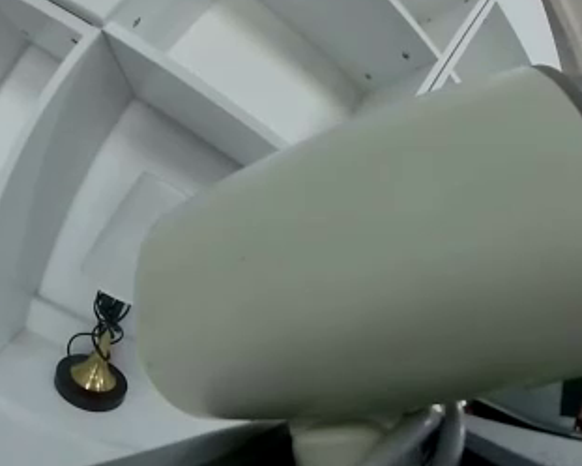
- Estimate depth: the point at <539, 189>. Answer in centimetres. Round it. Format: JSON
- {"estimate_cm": 4}
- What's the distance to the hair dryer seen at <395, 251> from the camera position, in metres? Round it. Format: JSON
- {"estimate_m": 0.05}
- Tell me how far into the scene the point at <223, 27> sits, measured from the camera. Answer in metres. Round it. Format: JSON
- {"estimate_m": 0.53}
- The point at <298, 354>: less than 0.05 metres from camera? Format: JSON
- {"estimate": false}
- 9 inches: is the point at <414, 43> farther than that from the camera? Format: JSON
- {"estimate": true}
